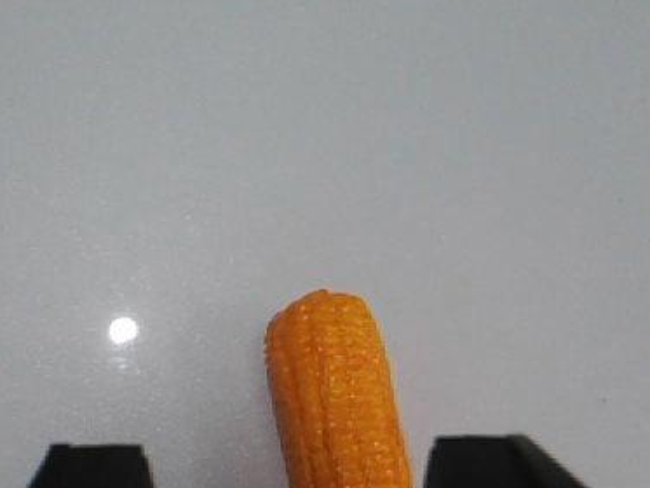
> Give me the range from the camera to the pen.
No pen in this image.
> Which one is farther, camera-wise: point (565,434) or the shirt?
Can't see any shirt.
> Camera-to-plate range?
Not in view.
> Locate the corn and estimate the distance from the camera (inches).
(351,483), 10.7 in
